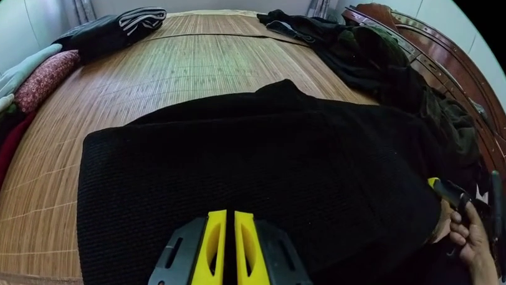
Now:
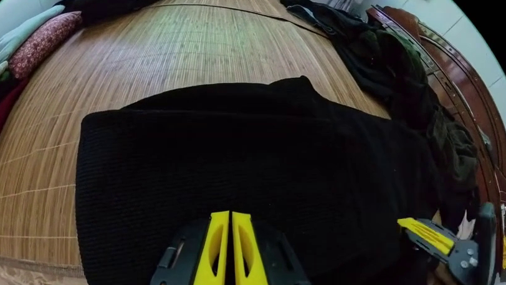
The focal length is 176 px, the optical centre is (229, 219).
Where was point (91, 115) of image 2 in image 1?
[91, 134]
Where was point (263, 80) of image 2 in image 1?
[250, 90]
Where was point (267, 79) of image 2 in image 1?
[254, 89]
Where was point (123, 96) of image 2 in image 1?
[122, 119]
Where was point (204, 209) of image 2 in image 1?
[201, 209]
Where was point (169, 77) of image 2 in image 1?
[162, 99]
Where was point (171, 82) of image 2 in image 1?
[165, 102]
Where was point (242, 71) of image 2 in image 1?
[229, 86]
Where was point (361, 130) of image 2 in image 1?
[353, 119]
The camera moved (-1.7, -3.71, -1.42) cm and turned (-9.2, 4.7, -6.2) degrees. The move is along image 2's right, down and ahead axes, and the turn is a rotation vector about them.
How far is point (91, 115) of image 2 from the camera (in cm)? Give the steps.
In image 1: (91, 134)
Lens distortion: too large to triangulate
Estimated depth: about 17.6 cm
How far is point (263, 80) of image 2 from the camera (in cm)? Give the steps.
In image 1: (250, 90)
Lens distortion: too large to triangulate
Estimated depth: about 30.1 cm
